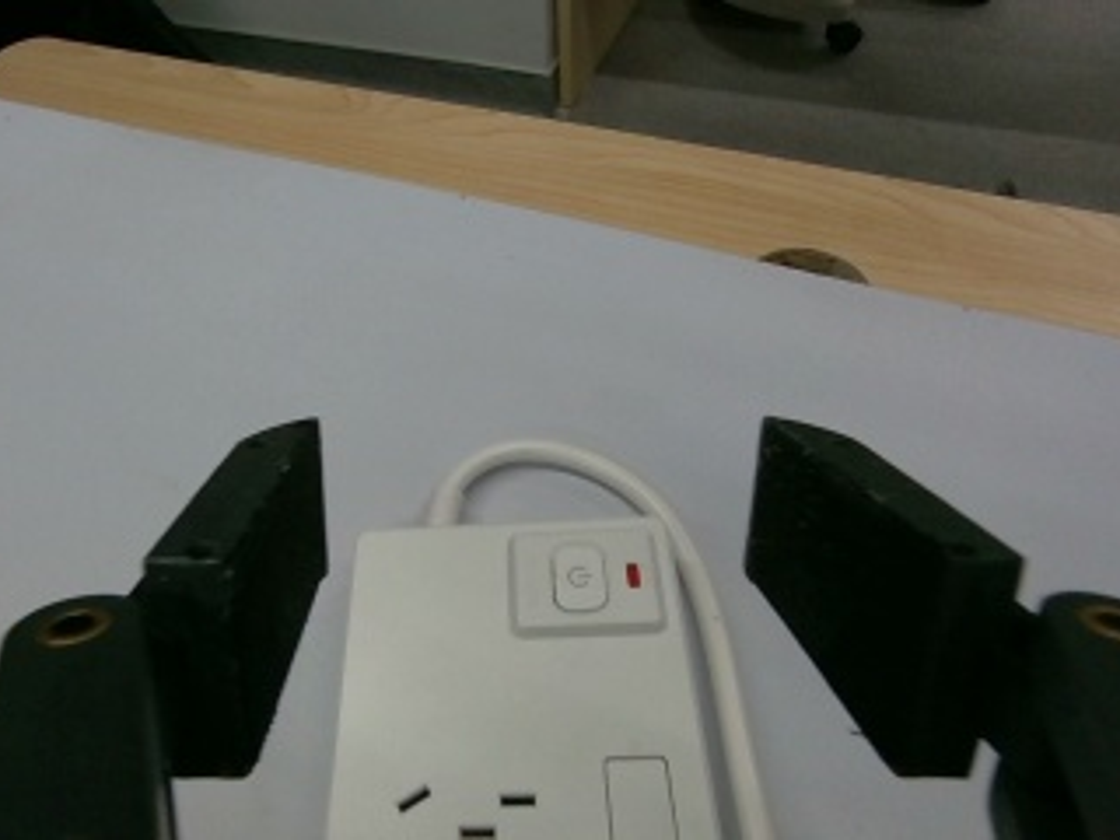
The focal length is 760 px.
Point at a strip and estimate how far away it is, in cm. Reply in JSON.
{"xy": [502, 719], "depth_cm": 17.8}
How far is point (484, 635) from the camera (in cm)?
19.0
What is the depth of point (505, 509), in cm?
24.1
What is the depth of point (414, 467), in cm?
25.4
